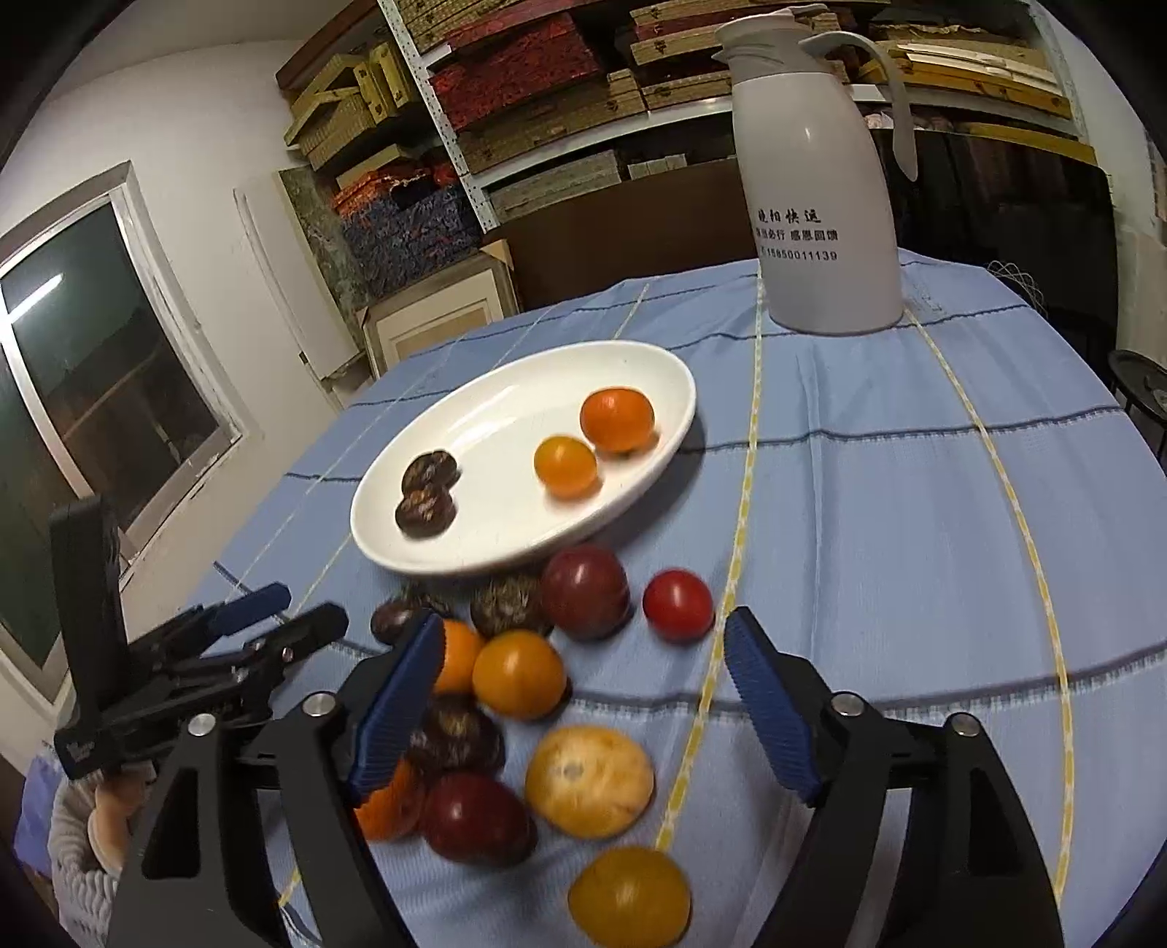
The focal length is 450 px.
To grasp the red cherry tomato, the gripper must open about 2.8 cm.
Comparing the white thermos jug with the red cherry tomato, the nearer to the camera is the red cherry tomato.
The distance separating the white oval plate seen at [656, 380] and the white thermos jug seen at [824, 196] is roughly 21.0 cm.
